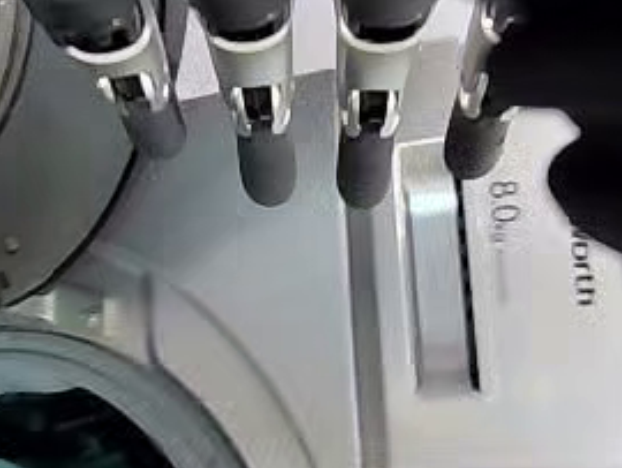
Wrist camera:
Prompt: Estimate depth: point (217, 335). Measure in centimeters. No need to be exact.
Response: Depth: 37 centimeters.

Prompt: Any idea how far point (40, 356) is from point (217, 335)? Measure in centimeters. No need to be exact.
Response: It comes to 11 centimeters.

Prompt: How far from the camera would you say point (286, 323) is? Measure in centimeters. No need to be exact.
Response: 36 centimeters or so.

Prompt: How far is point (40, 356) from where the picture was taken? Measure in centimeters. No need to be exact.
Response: Maybe 40 centimeters.

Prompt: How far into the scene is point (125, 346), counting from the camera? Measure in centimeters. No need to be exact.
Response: 38 centimeters.

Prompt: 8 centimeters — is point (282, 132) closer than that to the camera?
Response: No

